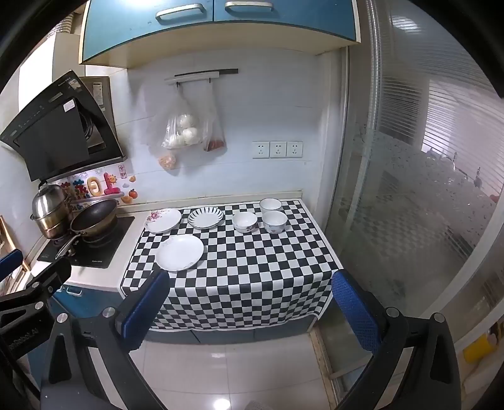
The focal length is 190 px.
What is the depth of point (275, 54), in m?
0.639
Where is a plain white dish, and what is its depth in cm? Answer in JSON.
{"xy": [179, 252], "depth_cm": 73.2}
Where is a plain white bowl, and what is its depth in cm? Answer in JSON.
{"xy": [244, 221], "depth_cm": 86.5}
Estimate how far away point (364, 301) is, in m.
0.076
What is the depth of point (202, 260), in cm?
69.8
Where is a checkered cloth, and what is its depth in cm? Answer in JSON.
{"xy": [258, 278], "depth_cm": 62.9}
